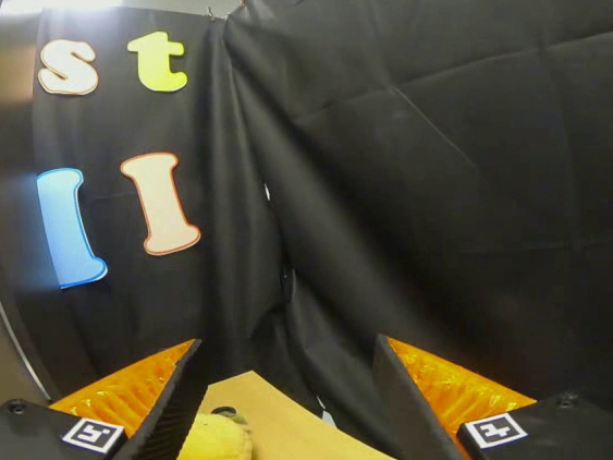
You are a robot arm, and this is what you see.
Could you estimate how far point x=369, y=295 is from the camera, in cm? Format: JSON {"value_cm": 76.4}
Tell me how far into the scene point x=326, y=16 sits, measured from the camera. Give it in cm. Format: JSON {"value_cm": 66.0}
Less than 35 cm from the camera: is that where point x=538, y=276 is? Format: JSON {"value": false}
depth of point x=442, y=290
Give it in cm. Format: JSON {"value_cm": 62.7}
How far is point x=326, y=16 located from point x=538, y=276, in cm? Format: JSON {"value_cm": 75.0}
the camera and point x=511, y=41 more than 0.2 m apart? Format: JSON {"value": true}
